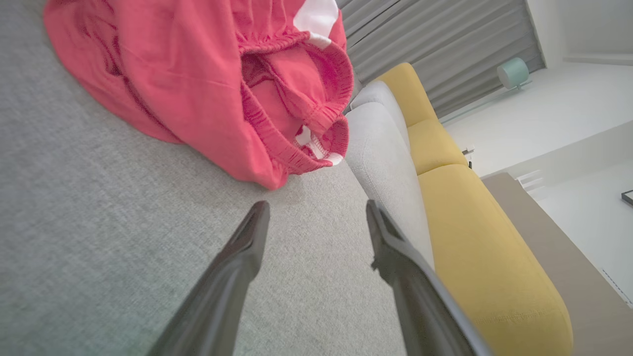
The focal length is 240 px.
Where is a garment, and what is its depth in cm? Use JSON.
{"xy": [207, 84], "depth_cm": 12.4}
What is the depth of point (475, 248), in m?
0.935
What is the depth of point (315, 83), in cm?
18.1
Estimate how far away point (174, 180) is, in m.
0.138
